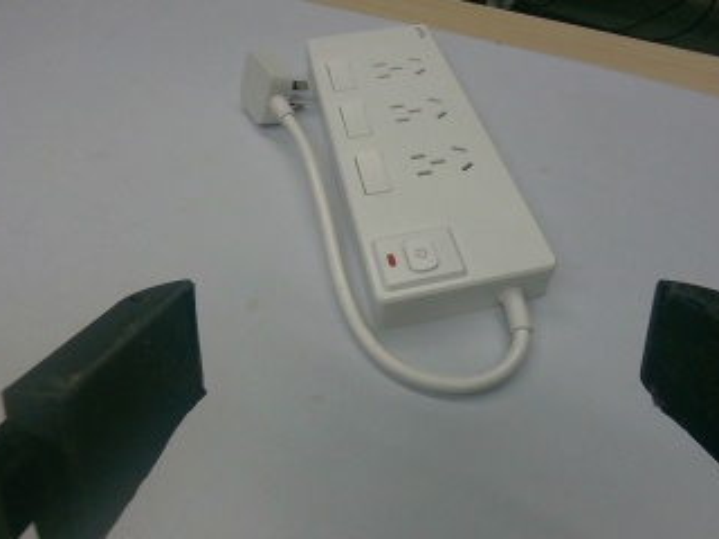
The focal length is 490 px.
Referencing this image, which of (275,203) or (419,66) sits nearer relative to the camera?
(275,203)

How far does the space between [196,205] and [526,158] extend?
0.644 ft

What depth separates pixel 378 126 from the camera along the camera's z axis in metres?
0.27

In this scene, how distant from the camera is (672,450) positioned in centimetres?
19.3

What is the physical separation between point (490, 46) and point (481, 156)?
0.15m

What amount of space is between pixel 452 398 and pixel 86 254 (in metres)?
0.20

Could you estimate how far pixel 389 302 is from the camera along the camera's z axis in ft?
0.69

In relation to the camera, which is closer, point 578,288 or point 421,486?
point 421,486

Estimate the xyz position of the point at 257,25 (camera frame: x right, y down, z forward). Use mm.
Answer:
(-81, -194, 389)

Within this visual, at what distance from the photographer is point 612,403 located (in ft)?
0.67

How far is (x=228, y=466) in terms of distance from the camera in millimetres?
194

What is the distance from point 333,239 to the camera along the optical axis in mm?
244

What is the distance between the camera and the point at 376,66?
1.012 feet

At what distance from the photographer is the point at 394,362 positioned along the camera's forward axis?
212 mm

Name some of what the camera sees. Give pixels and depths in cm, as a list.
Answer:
- plug (266,88): 29.4 cm
- power strip (421,169): 25.4 cm

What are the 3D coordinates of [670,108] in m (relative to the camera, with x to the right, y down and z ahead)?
(0.207, -0.107, 0.316)

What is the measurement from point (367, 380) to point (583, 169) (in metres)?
0.18

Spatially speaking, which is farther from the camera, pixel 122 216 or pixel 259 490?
pixel 122 216
